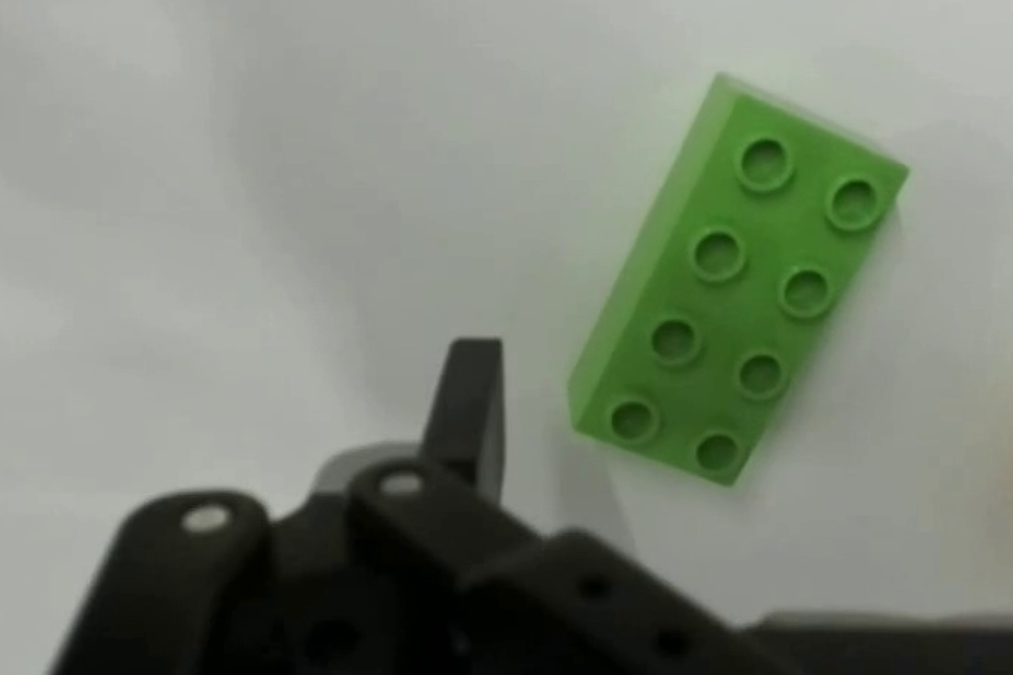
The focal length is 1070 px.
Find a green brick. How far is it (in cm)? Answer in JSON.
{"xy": [735, 289], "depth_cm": 17.9}
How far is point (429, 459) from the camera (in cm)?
12.0
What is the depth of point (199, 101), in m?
0.181
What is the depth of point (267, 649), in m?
0.110
